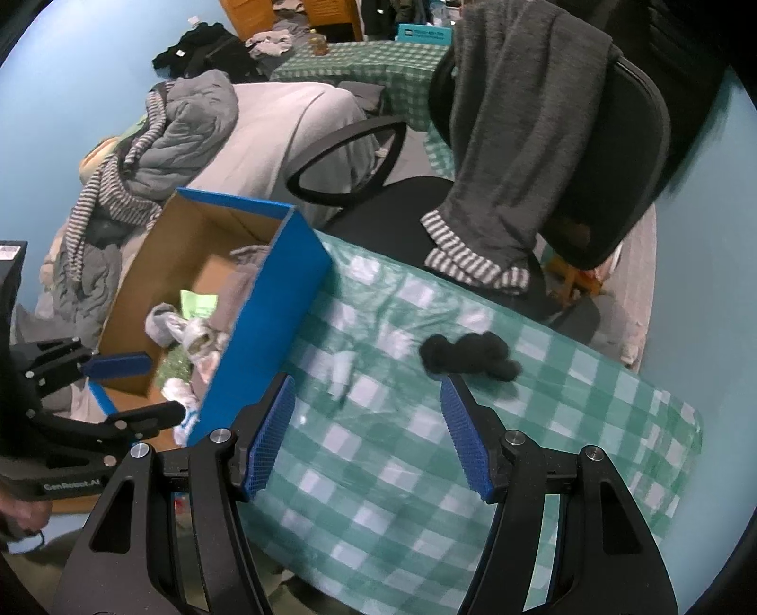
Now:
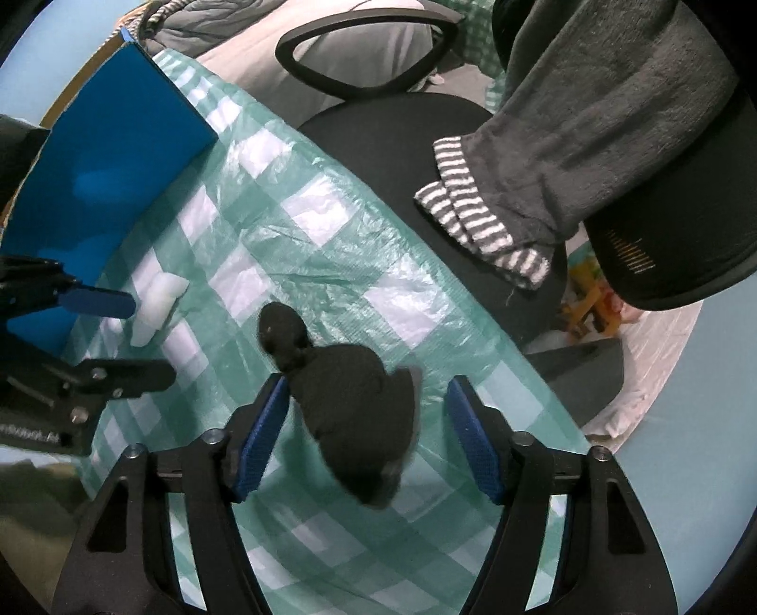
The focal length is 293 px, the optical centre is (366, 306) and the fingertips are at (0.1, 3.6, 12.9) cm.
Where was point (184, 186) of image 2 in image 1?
[322, 304]
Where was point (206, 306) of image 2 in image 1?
[378, 359]
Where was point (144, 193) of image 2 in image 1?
[297, 317]
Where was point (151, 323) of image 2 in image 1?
[342, 383]
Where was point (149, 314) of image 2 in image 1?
[339, 379]
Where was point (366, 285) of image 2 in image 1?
[454, 318]
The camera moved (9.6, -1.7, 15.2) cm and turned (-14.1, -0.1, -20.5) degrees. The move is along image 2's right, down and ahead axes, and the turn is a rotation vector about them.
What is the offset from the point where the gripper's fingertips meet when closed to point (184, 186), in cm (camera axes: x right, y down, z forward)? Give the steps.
Match in image 1: (322, 304)
Lens distortion: too large to triangulate
Depth by eye ~ 16.9 cm
Right of the camera ~ -13.2 cm
Down from the camera ~ -8.7 cm
From the fingertips = (right, down, depth) - fingertips = (-13.2, -8.7, 16.9) - (0.1, 3.6, 12.9) = (-13.3, -12.3, 4.0) cm
Would the fingertips close on that exact spot? no
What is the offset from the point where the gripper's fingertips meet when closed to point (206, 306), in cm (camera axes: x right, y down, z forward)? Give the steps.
Match in image 1: (378, 359)
Lens distortion: too large to triangulate
Depth by eye ~ 15.1 cm
Right of the camera ~ -9.2 cm
Down from the camera ~ 0.0 cm
From the fingertips = (right, down, depth) - fingertips = (-9.2, 0.0, 15.1) - (0.1, 3.6, 12.9) = (-9.3, -3.6, 2.2) cm
Would the fingertips close on that exact spot? no
